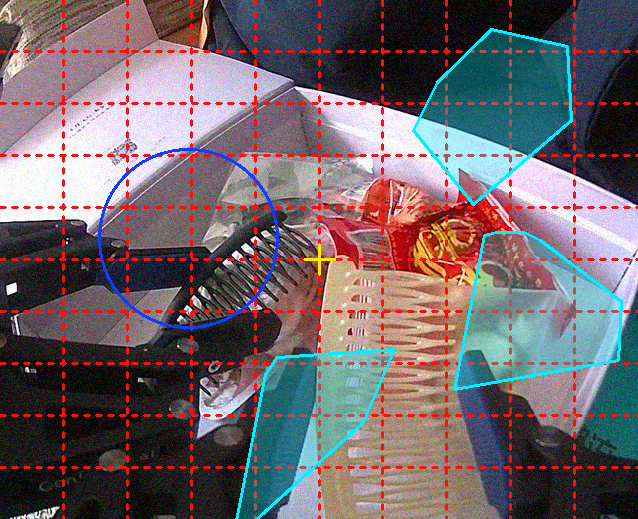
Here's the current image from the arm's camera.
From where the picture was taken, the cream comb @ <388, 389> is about 4.7 in away.
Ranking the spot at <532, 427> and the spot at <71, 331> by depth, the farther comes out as the spot at <71, 331>.
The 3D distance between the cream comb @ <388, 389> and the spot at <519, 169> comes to 4.5 in.
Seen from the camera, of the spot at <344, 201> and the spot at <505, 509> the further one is the spot at <344, 201>.
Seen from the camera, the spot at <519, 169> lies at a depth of 6.3 in.
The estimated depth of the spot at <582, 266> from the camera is 6.4 in.
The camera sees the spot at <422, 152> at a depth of 7.9 in.
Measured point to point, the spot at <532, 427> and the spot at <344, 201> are 6.1 in apart.
